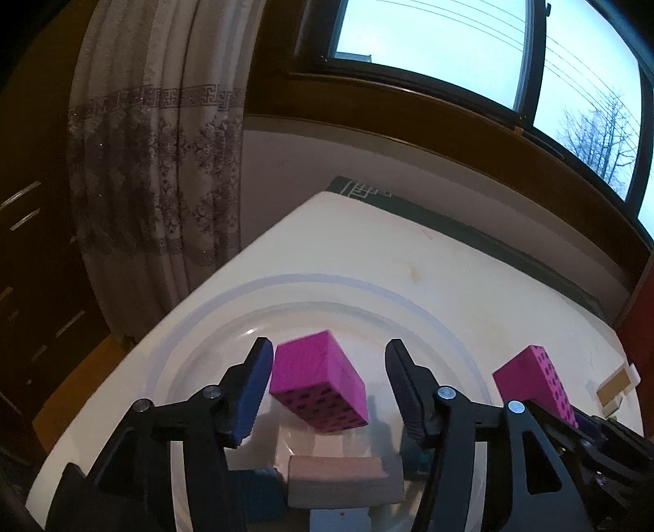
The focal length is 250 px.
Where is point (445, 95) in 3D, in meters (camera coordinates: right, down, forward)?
(0.255, -0.394, 0.393)

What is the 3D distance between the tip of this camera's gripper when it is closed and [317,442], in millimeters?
67

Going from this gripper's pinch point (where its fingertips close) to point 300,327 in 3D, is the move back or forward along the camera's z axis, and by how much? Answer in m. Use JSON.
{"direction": "forward", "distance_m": 0.068}

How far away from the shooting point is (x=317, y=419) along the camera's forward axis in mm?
120

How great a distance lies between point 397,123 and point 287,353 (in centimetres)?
46.6

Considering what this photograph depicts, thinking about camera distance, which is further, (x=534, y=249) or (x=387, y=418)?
(x=534, y=249)

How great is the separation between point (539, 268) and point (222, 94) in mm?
761

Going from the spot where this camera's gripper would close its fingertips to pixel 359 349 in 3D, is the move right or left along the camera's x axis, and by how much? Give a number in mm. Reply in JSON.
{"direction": "right", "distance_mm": 26}

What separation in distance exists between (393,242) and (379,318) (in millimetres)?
146

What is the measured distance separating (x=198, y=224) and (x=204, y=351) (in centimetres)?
45.5

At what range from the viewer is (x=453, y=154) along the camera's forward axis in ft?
1.299

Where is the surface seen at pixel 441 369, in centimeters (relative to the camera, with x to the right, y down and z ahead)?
(9.7, 7.8, 18.9)

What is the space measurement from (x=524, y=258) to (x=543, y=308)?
16.5cm

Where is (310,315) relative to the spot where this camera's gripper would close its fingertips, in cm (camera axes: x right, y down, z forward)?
(-1.4, -0.3, 8.0)

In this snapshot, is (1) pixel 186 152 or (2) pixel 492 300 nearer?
(2) pixel 492 300

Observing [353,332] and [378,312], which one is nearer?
[353,332]

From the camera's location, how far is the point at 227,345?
6.77 inches

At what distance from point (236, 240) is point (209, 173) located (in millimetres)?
243

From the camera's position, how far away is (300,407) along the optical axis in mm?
110

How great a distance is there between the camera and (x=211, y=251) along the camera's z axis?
1.931 feet

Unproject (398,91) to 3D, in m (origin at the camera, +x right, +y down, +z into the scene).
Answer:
(0.134, -0.349, 0.365)

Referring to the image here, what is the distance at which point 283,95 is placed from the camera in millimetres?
442

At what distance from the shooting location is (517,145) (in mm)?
327

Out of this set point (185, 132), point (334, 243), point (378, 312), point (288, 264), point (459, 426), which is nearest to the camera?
point (459, 426)

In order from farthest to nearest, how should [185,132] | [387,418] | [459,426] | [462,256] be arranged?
[185,132] > [462,256] > [387,418] > [459,426]

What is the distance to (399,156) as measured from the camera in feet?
1.452

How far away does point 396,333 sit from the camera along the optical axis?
0.697 feet
